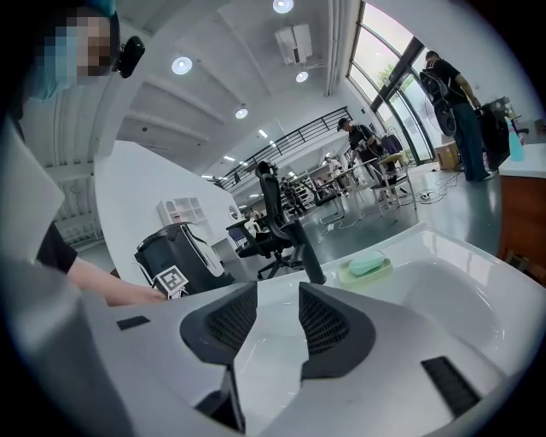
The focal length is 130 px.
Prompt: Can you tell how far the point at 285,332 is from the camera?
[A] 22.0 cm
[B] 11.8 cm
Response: [A] 22.0 cm

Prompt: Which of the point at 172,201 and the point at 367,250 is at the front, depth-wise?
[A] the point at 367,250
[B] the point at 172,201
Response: [A] the point at 367,250

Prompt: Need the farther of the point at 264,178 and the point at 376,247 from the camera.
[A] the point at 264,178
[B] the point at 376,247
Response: [A] the point at 264,178

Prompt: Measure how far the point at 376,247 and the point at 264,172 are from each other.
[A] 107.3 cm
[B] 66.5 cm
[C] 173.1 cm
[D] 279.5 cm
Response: [A] 107.3 cm

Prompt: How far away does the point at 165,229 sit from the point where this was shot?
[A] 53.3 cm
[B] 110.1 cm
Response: [B] 110.1 cm

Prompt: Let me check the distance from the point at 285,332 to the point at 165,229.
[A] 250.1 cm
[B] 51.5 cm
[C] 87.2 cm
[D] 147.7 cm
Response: [D] 147.7 cm

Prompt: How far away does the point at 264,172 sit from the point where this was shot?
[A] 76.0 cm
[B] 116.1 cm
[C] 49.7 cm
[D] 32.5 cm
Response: [B] 116.1 cm

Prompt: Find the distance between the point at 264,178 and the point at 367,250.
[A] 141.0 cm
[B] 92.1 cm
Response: [B] 92.1 cm

